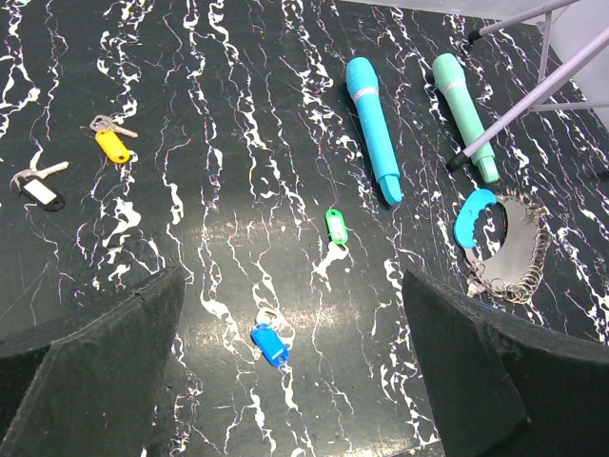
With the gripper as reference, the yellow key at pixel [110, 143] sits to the left.
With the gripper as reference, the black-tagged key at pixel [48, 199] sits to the left.
